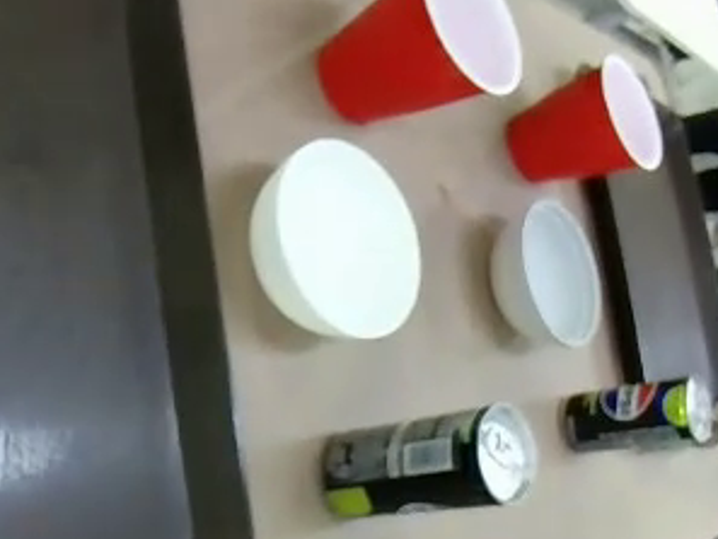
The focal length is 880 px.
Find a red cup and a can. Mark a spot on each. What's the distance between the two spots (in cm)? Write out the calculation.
Red cup: at (438, 42), depth ≈ 44.8 cm
Can: at (470, 455), depth ≈ 41.9 cm
Difference across the image ≈ 22.4 cm
Depth difference = 44.8 − 41.9 = 2.9 cm
Total distance = √(difference across the image² + depth difference²) = √(22.4² + 2.9²) = 22.6 cm
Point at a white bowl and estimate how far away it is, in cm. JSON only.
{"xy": [547, 279], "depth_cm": 64.0}
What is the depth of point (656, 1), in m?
1.034
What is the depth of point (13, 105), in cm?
39.4
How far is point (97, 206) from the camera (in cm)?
42.2
